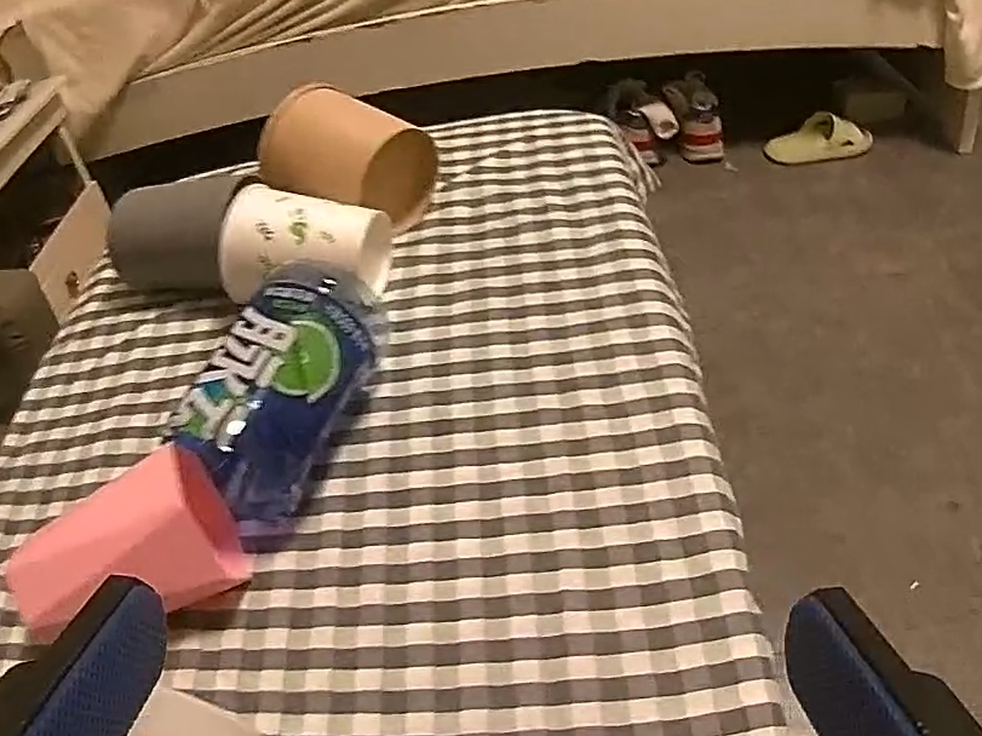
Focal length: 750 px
If the camera pans left, does the bedside stand near (52, 199) leave the frame earlier or later than whatever is at the centre right now?
(A) earlier
(B) later
Answer:
(B)
Is the pink block near (160, 527) neither right of the centre nor in the exact middle of the photo?
(A) no
(B) yes
Answer:
(B)
